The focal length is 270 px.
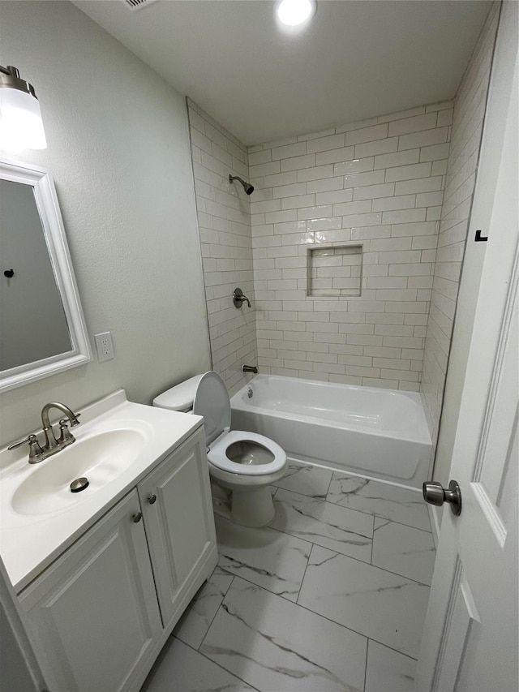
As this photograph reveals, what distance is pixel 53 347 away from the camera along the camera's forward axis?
108 cm

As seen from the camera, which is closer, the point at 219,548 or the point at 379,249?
the point at 219,548

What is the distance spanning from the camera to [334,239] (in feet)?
7.45

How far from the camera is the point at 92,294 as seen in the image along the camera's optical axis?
121 centimetres

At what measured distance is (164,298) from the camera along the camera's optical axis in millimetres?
1586

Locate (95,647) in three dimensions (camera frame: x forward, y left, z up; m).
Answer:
(0.77, 0.46, -0.85)

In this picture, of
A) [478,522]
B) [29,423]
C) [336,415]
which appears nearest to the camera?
[478,522]

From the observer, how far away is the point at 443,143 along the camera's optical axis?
1.85 meters

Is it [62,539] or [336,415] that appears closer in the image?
[62,539]

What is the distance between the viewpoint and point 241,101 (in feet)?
5.64

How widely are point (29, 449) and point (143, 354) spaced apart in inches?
24.6

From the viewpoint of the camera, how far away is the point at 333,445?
77.8 inches

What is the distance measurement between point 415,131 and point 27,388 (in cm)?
267

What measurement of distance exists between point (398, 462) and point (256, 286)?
1832mm

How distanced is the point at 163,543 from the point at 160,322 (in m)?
1.05

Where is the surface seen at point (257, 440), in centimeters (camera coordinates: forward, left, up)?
(170, 1, -59)

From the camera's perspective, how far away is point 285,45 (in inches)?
51.4

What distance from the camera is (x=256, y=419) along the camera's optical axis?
2178mm

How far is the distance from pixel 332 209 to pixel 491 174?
1.26m

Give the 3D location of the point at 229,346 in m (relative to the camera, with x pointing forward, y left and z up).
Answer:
(2.27, 0.25, 0.00)

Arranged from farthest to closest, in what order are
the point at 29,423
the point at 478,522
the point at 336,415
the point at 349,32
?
the point at 336,415 → the point at 349,32 → the point at 29,423 → the point at 478,522

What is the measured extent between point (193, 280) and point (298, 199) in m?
1.21

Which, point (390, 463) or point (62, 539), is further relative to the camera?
point (390, 463)
